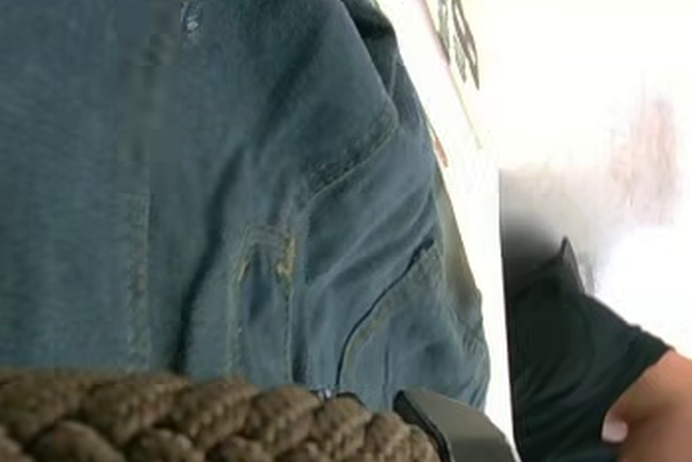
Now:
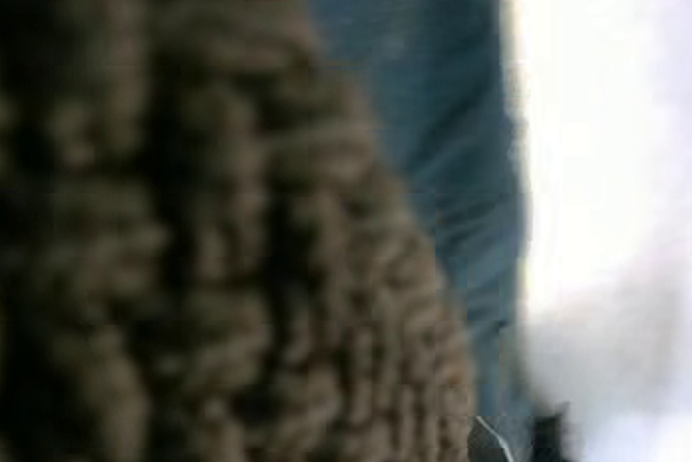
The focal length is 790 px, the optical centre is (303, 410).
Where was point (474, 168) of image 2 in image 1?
[338, 113]
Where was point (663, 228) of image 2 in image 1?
[635, 35]
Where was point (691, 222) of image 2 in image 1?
[665, 21]
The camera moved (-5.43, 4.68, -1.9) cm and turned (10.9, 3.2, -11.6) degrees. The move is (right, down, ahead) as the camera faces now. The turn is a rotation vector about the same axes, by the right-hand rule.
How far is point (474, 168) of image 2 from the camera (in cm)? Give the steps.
In image 1: (338, 113)
Lens distortion: small
Corrected for the turn = (338, 113) rotated by (-10.9, -3.2, 11.6) degrees = (335, 282)
Parallax in x = 335 - 474 = -139 px
Pixels from centre = 335 - 303 = 32 px
Depth = (focal length * move right - pixels from centre * move ahead) / parallax = (790 * (-5.43) - 32 * (-1.9)) / (-139) = (-4289.7 - (-60.8)) / (-139) = -4228.9 / (-139) = 30.4 cm
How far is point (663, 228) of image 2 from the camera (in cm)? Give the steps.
In image 1: (635, 35)
Lens distortion: small
Corrected for the turn = (635, 35) rotated by (-10.9, -3.2, 11.6) degrees = (615, 273)
Parallax in x = 615 - 663 = -48 px
Pixels from centre = 615 - 303 = 312 px
Depth = (focal length * move right - pixels from centre * move ahead) / parallax = (790 * (-5.43) - 312 * (-1.9)) / (-48) = (-4289.7 - (-592.8)) / (-48) = -3696.9 / (-48) = 77.0 cm
